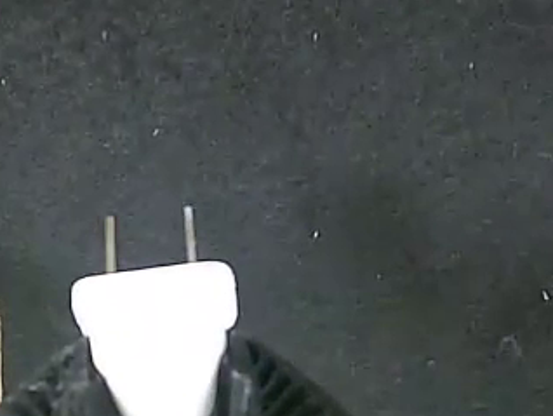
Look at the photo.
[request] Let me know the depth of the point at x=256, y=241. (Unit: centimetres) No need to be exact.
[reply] approx. 19 centimetres
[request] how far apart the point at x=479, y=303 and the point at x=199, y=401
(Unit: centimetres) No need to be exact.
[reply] approx. 10 centimetres
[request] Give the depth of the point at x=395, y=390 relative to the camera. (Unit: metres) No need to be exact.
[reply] approx. 0.21 metres
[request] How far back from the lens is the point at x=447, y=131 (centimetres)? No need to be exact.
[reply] approx. 18 centimetres
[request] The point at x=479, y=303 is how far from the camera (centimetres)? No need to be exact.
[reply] approx. 20 centimetres
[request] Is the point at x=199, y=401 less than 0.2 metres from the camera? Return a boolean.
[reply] true
